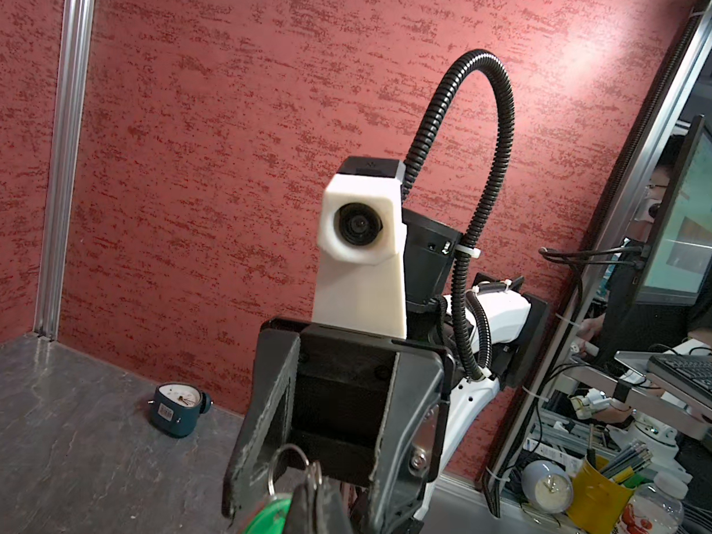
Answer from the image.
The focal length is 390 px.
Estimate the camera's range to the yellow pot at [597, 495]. Estimated at 31.9 in.
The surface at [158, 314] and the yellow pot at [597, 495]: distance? Somewhere around 38.0 in.
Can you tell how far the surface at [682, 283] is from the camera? The surface at [682, 283] sits about 27.5 in away.
